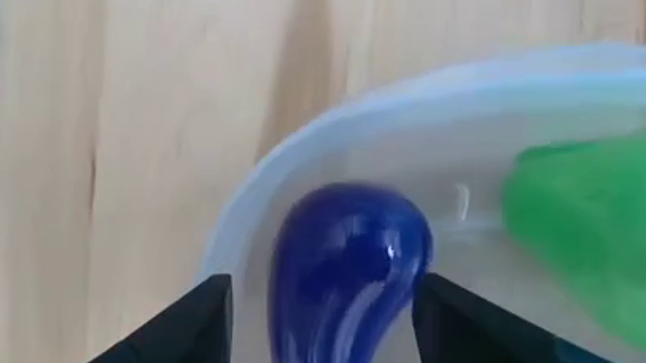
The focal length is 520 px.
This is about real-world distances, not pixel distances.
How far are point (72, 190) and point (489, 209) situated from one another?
0.130m

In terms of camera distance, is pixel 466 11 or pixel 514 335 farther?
pixel 466 11

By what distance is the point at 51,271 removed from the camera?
16.4 centimetres

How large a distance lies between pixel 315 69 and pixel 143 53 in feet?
0.182

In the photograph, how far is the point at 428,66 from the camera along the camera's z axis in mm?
152

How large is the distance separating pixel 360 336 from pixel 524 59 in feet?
0.290

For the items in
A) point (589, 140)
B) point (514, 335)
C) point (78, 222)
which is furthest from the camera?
point (78, 222)

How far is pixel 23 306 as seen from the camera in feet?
0.540

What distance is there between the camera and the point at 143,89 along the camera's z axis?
6.36 inches

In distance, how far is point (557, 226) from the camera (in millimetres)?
132

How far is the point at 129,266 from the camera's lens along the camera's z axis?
6.32 inches

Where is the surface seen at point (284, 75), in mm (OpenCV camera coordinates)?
(-12, -32, 157)

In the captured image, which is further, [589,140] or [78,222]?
[78,222]

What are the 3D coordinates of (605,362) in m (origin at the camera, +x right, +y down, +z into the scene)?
(0.037, 0.024, 0.069)

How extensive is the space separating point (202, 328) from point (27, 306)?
12.2cm

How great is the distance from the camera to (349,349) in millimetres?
119

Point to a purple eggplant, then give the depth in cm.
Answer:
[342,293], 12.0 cm

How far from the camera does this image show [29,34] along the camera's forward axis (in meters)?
0.167
